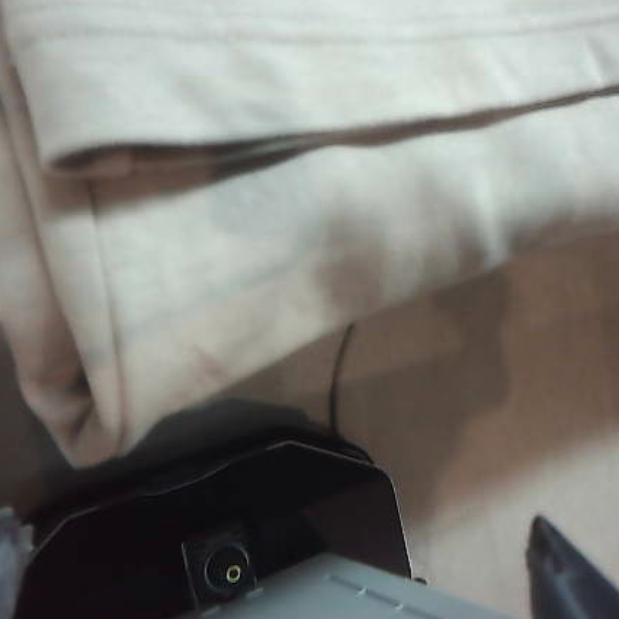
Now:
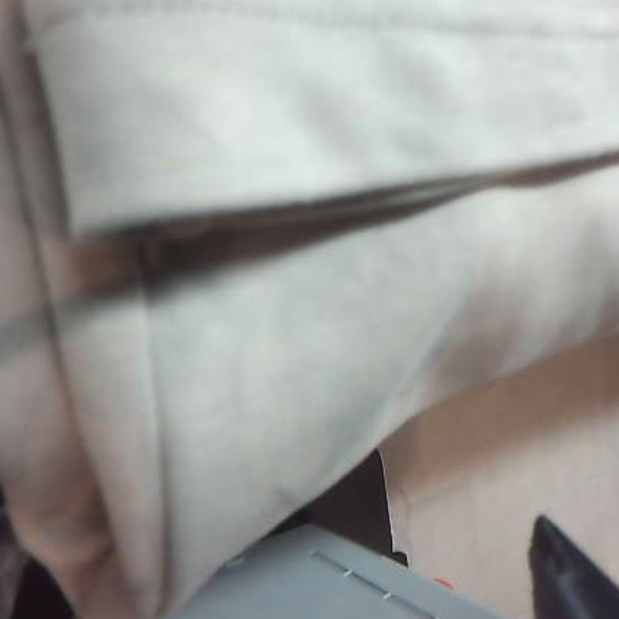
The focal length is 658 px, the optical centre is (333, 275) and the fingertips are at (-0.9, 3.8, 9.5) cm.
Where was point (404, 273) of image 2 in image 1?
[276, 203]
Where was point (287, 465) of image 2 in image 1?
[201, 330]
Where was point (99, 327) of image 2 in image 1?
[64, 229]
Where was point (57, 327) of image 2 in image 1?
[39, 234]
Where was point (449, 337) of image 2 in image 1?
[326, 258]
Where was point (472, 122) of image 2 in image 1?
[305, 99]
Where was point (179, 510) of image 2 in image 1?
[125, 350]
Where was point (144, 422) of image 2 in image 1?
[97, 289]
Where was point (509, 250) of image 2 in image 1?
[355, 190]
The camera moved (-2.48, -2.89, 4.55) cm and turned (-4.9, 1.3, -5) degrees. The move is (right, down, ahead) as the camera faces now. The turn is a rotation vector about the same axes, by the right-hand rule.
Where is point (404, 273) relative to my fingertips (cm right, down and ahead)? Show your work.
In image 1: (276, 203)
Lens distortion: small
Corrected for the turn = (276, 203) rotated by (4.9, -1.3, 5) degrees = (269, 140)
Shift in x = 269 - 404 = -135 px
Pixels from centre = 269 - 333 = -64 px
Depth = (focal length × move right - pixels from centre × move ahead) / shift = (658 × (-2.48) - (-64) × 4.55) / (-135) = (-1631.84 - (-291.2)) / (-135) = -1340.64 / (-135) = 9.9 cm
Right of the camera = (x - centre x) × depth / focal length = (404 - 333) × 9.9 / 658 = 1.1 cm
Down from the camera = (y - centre y) × depth / focal length = (273 - 275) × 9.9 / 658 = 0.0 cm
From the fingertips = (right, down, depth) - fingertips = (1.1, 0.0, 9.9) - (-0.9, 3.8, 9.5) = (2.0, -3.8, 0.4) cm
Between the fingers? no
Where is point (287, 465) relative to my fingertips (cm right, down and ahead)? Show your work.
In image 1: (201, 330)
Lens distortion: small
Corrected for the turn = (201, 330) rotated by (4.9, -1.3, 5) degrees = (184, 261)
Shift in y = 261 - 465 = -204 px
Pixels from centre = 261 - 275 = -14 px
Depth = (focal length × move down - pixels from centre × move ahead) / shift = (658 × (-2.89) - (-14) × 4.55) / (-204) = (-1901.62 - (-63.7)) / (-204) = -1837.92 / (-204) = 9.0 cm
Right of the camera = (x - centre x) × depth / focal length = (287 - 333) × 9.0 / 658 = -0.6 cm
Down from the camera = (y - centre y) × depth / focal length = (465 - 275) × 9.0 / 658 = 2.6 cm
From the fingertips = (right, down, depth) - fingertips = (-0.6, 2.6, 9.0) - (-0.9, 3.8, 9.5) = (0.3, -1.2, -0.5) cm
Between the fingers? maybe
